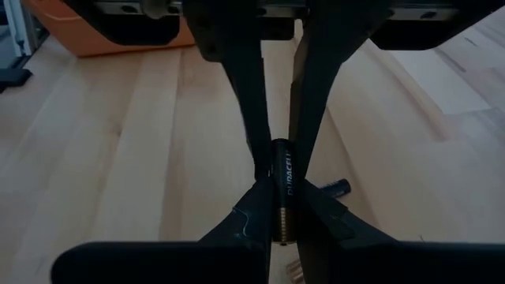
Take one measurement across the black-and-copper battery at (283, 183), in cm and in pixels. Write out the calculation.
True span ≈ 4.2 cm
Endpoints: (283, 139), (283, 244)
Apparent span = 244 - 139 = 105 px
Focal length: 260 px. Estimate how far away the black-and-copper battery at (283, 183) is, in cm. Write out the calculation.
Distance from the camera = focal length × true span / apparent span = 260 × 4.2 / 105 = 10.4 cm
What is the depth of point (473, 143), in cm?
19.2
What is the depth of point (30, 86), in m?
0.28
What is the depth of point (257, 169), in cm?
10.8
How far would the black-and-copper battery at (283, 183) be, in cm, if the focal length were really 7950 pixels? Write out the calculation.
Distance from the camera = focal length × true span / apparent span = 7950 × 4.2 / 105 = 318.0 cm
